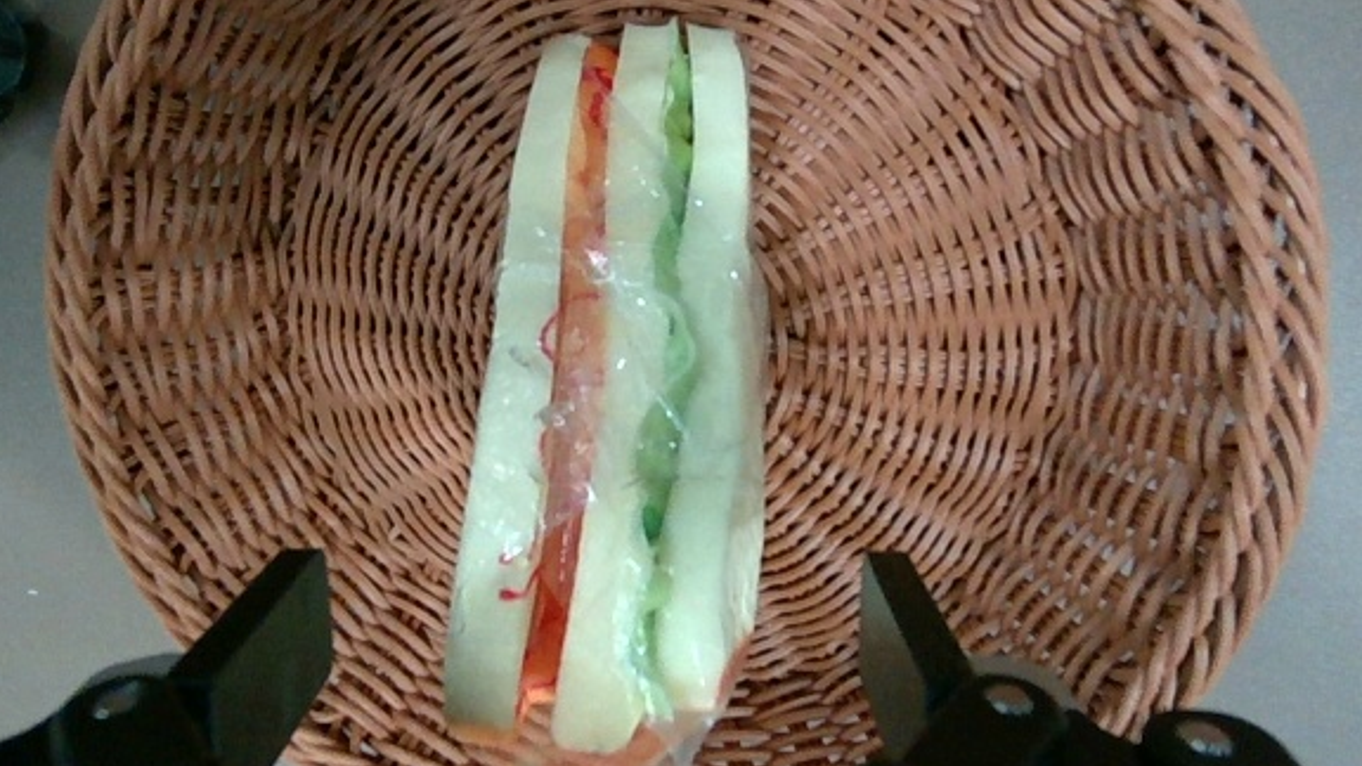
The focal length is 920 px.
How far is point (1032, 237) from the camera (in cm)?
22.7
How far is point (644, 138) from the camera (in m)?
0.20
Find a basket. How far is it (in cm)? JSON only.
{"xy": [1039, 242], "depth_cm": 22.7}
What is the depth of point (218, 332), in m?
0.25
